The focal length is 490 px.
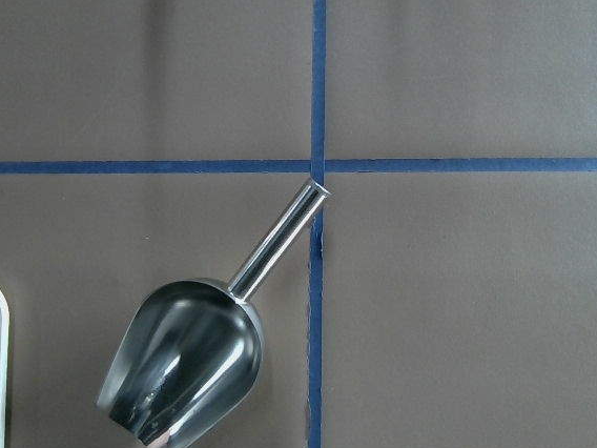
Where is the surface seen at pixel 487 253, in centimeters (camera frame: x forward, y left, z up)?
(36.3, -14.1, -2.3)

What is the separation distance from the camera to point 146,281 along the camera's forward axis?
15.20 inches

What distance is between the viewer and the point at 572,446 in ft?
1.147

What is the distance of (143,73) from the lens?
1.292ft

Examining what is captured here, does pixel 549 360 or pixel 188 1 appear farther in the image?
pixel 188 1

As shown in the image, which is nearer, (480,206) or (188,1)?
(480,206)

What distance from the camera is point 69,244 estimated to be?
1.285ft

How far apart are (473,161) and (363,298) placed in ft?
0.436

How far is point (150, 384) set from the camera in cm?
34.8

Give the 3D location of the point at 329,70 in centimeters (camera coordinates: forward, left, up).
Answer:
(38.1, -2.4, 11.9)

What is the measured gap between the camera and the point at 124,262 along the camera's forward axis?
38.8cm

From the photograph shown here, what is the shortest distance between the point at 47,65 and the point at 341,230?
0.902ft

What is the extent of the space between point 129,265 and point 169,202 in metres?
0.060

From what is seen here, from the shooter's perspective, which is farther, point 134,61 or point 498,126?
point 134,61

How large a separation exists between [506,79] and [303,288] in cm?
22.1

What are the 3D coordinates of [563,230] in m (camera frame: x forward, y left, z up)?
(0.359, -0.197, -0.005)

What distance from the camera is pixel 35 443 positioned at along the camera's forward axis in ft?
1.262

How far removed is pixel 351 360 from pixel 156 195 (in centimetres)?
20.0

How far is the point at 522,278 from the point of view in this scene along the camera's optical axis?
36.0 centimetres

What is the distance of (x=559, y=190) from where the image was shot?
14.20 inches

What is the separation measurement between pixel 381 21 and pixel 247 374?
283 mm
